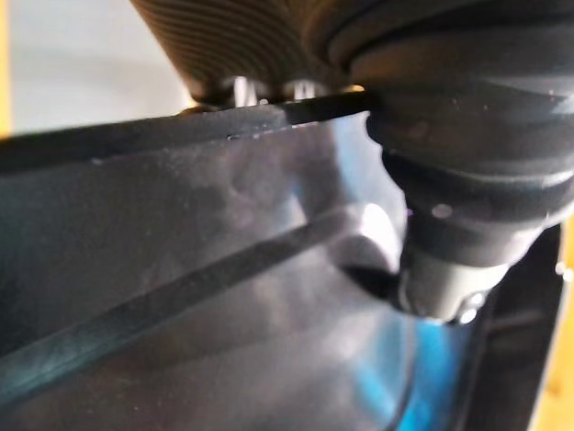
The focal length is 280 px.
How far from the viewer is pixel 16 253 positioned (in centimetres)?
5.5

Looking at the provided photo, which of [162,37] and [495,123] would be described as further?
[162,37]

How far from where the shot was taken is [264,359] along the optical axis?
3.27 inches

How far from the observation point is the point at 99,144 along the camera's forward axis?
55 millimetres

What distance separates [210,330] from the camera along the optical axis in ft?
0.248

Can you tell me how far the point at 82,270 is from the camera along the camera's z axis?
0.204ft

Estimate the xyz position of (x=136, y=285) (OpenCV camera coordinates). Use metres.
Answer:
(-0.037, 0.017, 0.068)

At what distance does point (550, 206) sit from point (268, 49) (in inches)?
2.77

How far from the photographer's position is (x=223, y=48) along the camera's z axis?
74mm

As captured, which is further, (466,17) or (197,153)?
(197,153)

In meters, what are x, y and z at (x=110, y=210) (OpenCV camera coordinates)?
(-0.039, -0.001, 0.063)

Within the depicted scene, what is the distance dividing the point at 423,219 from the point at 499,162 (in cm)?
2.0

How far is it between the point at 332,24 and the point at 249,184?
5.6cm

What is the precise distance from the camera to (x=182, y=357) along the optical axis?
0.238ft

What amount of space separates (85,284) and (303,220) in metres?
0.065

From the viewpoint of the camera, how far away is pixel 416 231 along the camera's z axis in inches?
2.64

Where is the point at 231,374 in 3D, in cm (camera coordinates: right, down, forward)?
(-1.6, 4.5, 7.8)

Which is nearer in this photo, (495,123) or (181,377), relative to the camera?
(495,123)

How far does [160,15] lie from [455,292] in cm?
10.2

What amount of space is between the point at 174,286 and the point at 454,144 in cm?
7.1

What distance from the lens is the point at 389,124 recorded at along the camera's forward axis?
0.057 meters
